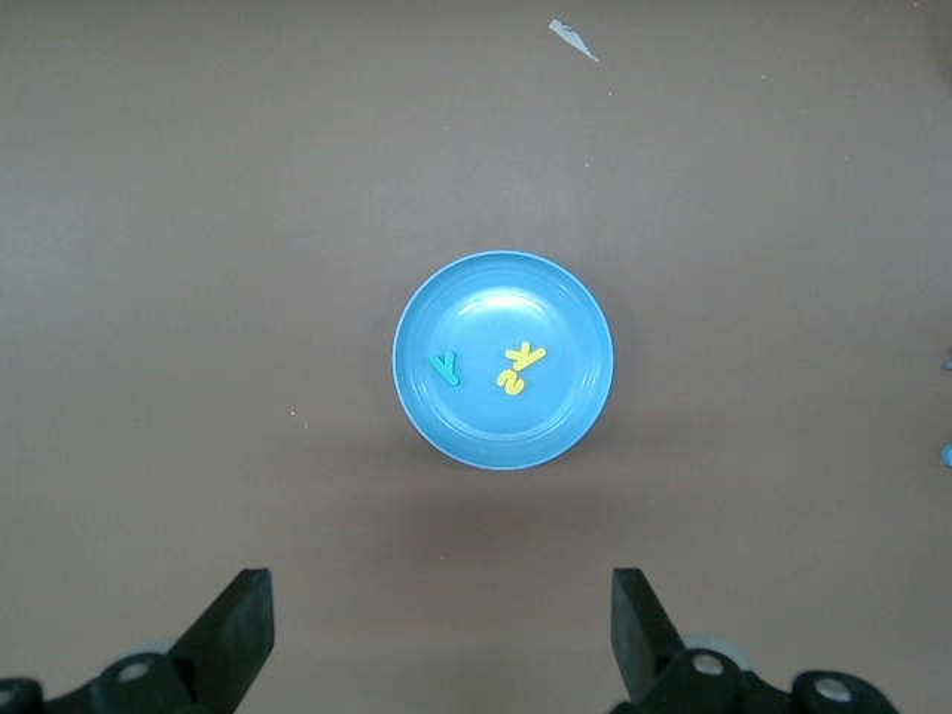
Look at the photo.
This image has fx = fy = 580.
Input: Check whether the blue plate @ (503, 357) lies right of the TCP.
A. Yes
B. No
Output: A
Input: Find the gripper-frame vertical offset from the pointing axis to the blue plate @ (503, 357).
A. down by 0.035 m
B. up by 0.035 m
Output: B
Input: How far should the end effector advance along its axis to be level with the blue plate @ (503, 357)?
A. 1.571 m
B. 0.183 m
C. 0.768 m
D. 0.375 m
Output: D
